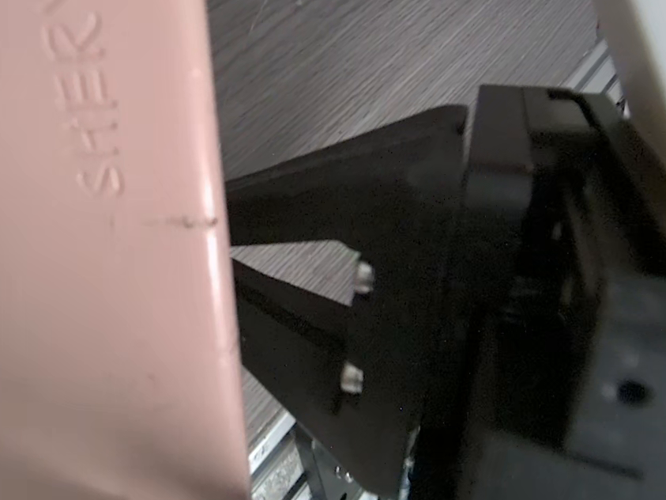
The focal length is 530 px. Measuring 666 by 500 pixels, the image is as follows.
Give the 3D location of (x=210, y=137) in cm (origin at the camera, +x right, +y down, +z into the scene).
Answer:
(-1.5, -1.3, 6.4)

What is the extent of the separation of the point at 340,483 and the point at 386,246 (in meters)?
0.183

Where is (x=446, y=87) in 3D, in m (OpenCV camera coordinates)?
(0.048, -0.070, 0.269)

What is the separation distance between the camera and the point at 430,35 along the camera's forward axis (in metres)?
0.246

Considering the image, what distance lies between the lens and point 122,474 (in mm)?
79

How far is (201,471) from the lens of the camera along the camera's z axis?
0.267 ft

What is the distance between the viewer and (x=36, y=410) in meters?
0.072

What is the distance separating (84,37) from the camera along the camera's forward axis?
0.055 m

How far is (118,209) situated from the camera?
63mm

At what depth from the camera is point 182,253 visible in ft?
0.220

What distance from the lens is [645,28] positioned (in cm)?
7.9

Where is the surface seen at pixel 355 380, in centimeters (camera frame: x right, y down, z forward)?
(0.3, 2.4, 10.9)

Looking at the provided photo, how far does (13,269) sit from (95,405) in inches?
0.93

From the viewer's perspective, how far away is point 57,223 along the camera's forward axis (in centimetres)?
6.2

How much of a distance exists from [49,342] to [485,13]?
26.6 centimetres
